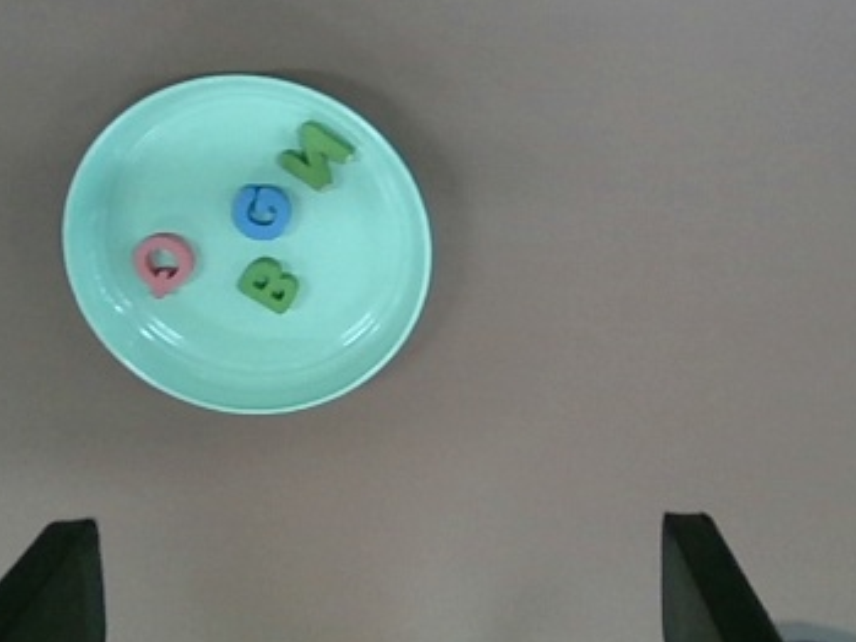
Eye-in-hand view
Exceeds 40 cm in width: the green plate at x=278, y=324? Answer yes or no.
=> No.
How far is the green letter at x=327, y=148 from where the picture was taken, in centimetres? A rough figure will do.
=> Roughly 51 cm.
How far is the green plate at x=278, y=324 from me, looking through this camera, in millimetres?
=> Roughly 552 mm.
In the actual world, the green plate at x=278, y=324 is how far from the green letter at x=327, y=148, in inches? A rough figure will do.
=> Roughly 4 in.
